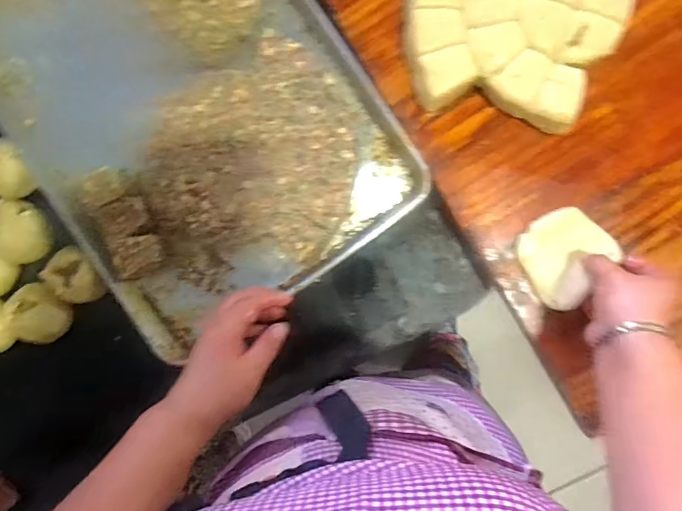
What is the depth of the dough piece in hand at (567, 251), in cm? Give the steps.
Edges: (604, 230), (539, 299)
Physical span: about 10.6 cm
Apparent span = sqrt((604 - 539)^2 + (299 - 230)^2) = 95 px
Focal length: about 470 px
Distance from the camera = focal length * physical span / apparent span = 470 * 10.6 / 95 = 52.4 cm
